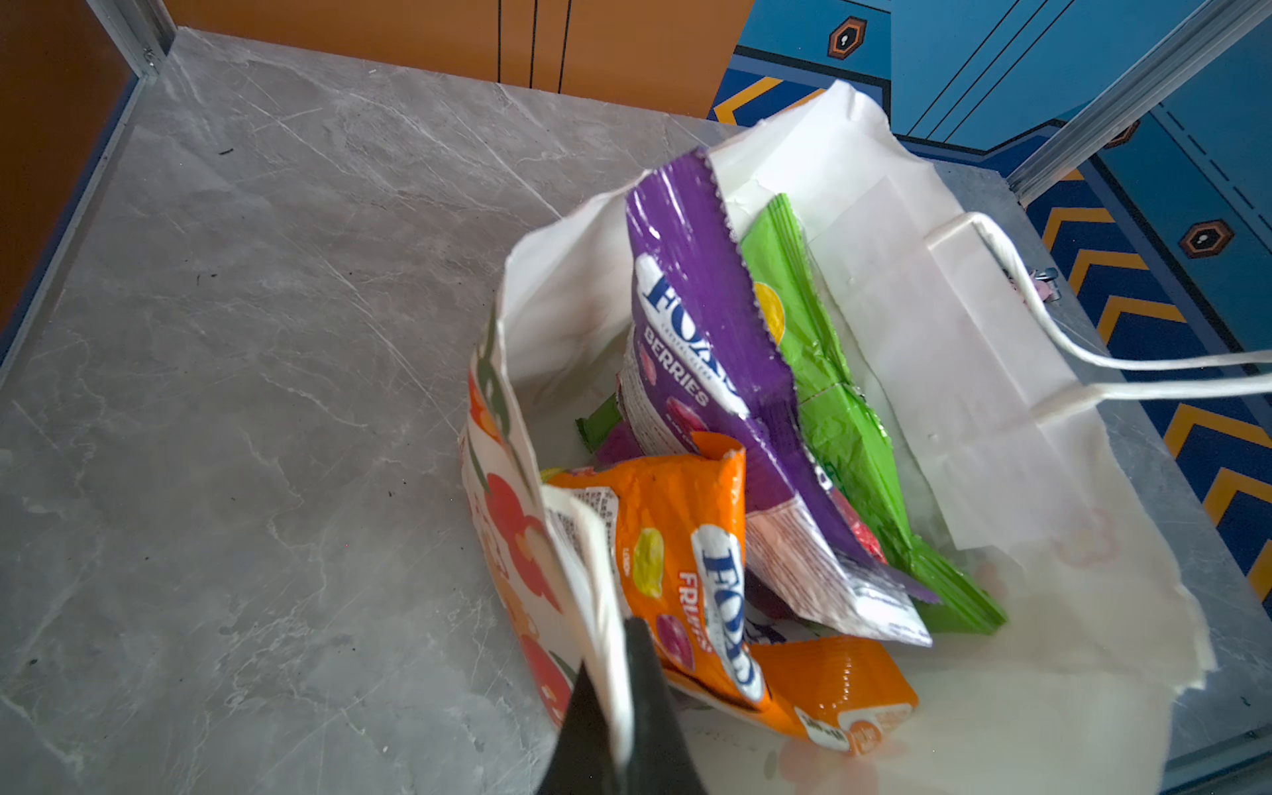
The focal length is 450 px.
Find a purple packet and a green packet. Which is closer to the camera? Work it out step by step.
Purple packet: pixel (704, 376), depth ≈ 10.5 cm
Green packet: pixel (845, 437), depth ≈ 17.2 cm
Compare the depths: 10.5 < 17.2
Answer: purple packet
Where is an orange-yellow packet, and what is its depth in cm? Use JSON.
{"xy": [695, 603], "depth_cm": 10.8}
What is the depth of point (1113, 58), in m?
0.612
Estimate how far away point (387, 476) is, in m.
0.322
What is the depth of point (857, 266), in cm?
17.8
